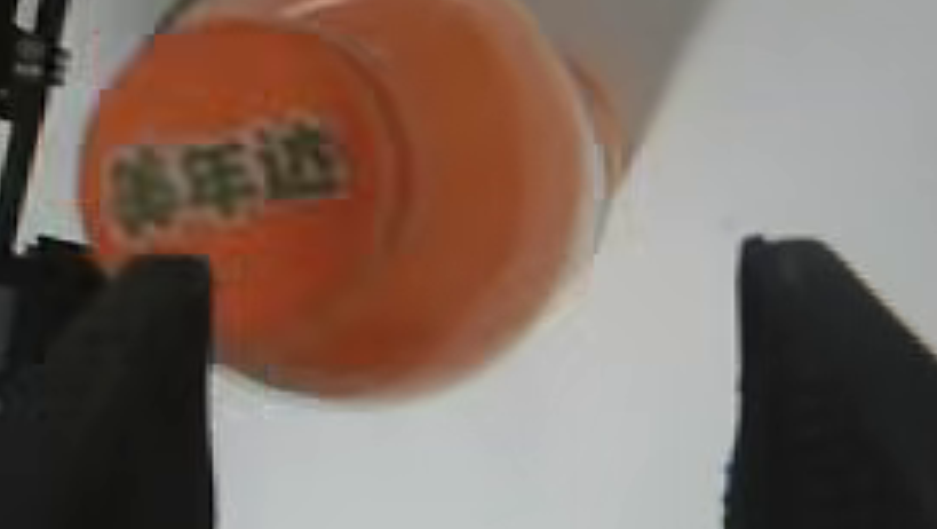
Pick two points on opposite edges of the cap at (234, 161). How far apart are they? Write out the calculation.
Physical size ~ 2.9 cm
Edge pixels: (120, 77), (371, 263)
Size in the image = sqrt((371 - 120)**2 + (263 - 77)**2) = 312 px
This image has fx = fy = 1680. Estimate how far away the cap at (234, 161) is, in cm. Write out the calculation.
Depth = focal length * physical size / size in the image = 1680 * 2.9 / 312 = 15.6 cm
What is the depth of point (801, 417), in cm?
9.8
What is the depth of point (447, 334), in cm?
18.4
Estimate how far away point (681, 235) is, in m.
0.386
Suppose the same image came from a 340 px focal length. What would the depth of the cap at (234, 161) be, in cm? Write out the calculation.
Depth = focal length * physical size / size in the image = 340 * 2.9 / 312 = 3.2 cm
